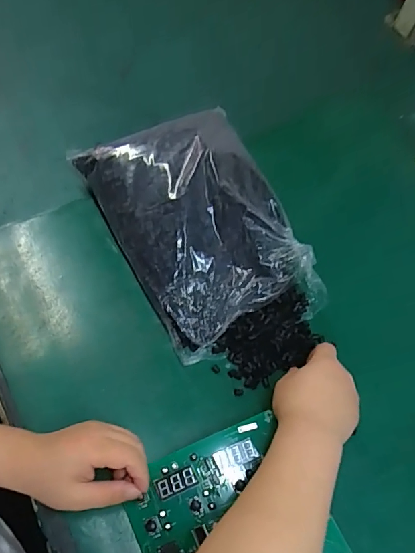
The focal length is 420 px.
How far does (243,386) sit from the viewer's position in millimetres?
436

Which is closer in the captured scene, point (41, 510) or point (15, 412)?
point (41, 510)

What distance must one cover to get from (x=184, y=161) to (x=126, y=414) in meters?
0.288

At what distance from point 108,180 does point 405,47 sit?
0.621 metres

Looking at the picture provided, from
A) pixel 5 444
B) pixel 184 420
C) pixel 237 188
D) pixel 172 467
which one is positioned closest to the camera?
pixel 5 444

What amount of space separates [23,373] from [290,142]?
0.611 metres

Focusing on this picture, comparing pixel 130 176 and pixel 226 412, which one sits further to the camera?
pixel 130 176

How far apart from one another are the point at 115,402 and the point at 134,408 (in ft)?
0.067

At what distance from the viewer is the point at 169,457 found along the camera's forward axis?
0.365 meters

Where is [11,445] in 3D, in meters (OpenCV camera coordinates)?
(-0.166, 0.143, 0.307)

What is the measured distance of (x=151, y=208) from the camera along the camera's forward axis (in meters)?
0.493

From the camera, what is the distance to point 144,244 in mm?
485

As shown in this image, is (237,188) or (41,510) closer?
(41,510)

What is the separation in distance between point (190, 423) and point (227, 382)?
63 millimetres

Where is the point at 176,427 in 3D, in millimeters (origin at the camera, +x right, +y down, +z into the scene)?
(-34, 158, 395)

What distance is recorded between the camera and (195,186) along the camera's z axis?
0.499 metres

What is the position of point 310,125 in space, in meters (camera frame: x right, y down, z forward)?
(0.158, -0.224, 0.803)

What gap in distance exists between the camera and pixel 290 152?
825mm

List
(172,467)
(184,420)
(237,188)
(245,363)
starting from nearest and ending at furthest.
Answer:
(172,467) → (184,420) → (245,363) → (237,188)

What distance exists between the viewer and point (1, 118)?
6.143 feet

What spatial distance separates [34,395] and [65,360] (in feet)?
0.166

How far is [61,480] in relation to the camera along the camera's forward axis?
0.952 feet

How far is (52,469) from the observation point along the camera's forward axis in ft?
0.958
